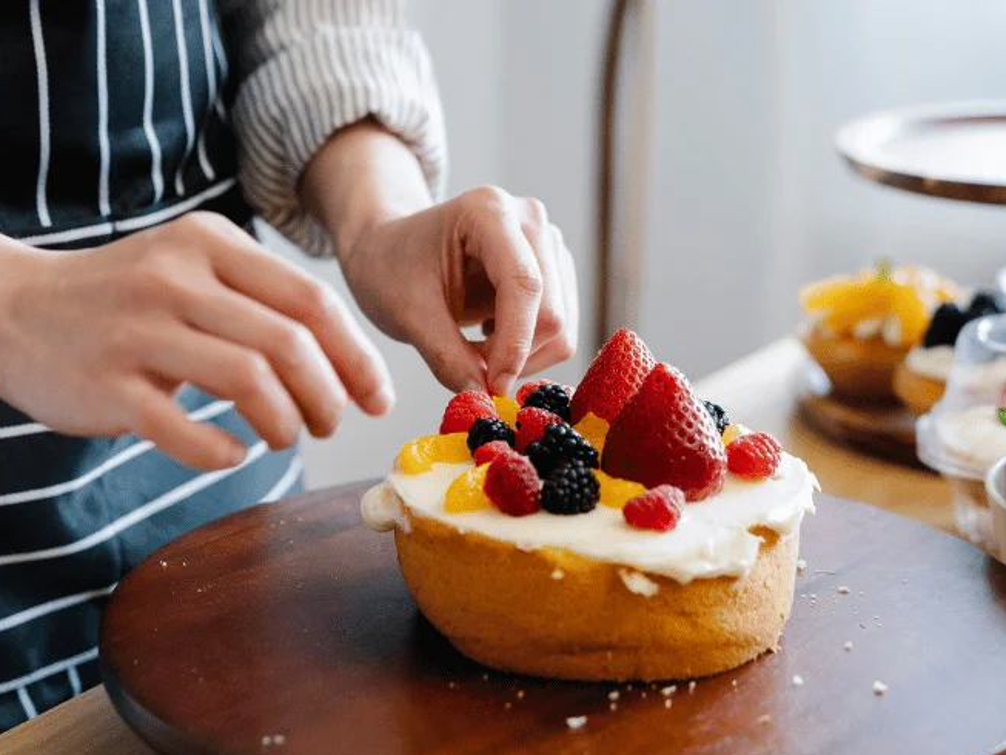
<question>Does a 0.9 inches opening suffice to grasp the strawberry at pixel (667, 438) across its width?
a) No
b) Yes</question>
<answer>a) No</answer>
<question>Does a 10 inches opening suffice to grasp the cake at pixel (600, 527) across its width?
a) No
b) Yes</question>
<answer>b) Yes</answer>
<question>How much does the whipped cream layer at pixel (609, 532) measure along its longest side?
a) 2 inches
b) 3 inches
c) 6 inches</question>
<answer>c) 6 inches</answer>
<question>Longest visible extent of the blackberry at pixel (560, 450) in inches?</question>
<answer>1 inch.</answer>
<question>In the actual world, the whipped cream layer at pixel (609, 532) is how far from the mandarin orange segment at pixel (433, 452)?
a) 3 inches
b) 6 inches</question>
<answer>a) 3 inches</answer>
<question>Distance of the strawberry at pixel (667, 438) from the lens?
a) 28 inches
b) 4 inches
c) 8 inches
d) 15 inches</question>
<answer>a) 28 inches</answer>
